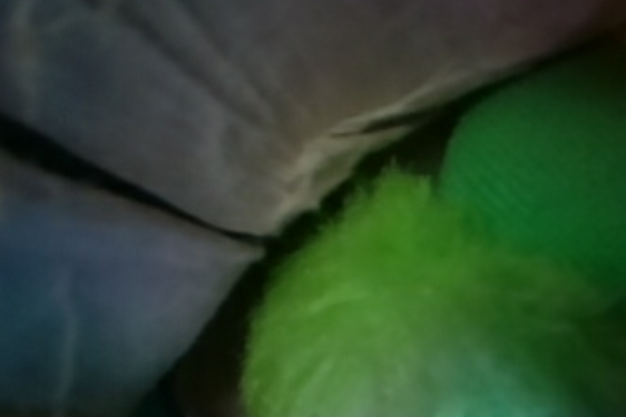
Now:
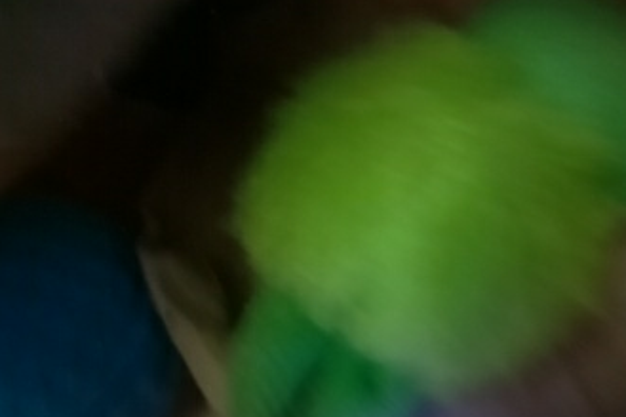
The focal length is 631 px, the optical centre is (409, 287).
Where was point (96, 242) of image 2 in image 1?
moved
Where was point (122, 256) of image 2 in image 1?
moved
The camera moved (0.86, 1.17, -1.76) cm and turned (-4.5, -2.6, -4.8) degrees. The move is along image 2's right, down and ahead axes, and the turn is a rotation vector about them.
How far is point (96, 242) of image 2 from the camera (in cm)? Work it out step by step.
In image 1: it moved, so can't triangulate
Depth by eye ≈ 8.6 cm
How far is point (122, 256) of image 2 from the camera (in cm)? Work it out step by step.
In image 1: it moved, so can't triangulate
Depth by eye ≈ 8.6 cm
